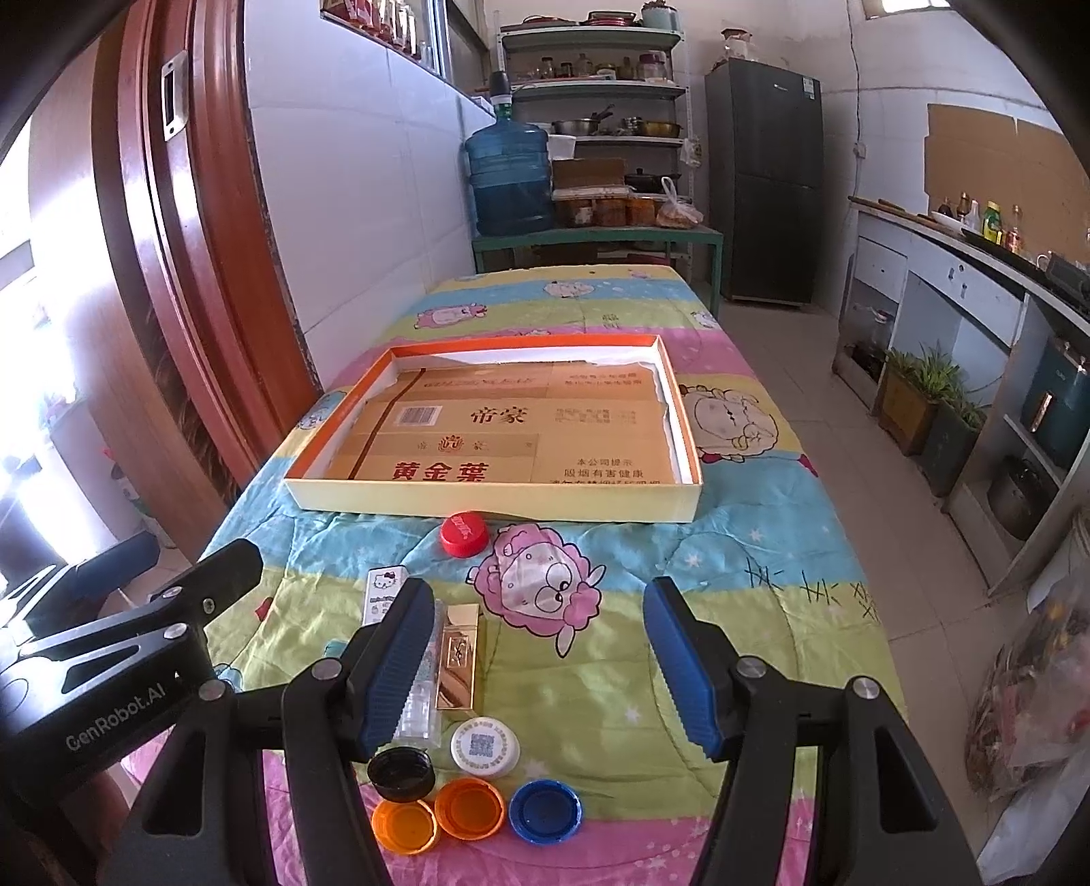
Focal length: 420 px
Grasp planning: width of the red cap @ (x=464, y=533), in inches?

1.3in

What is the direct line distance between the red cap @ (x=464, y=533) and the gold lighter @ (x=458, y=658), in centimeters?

8.7cm

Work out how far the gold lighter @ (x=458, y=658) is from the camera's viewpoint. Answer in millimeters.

186mm

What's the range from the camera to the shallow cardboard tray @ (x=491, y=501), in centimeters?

26.4cm

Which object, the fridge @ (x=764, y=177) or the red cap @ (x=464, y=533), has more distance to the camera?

the fridge

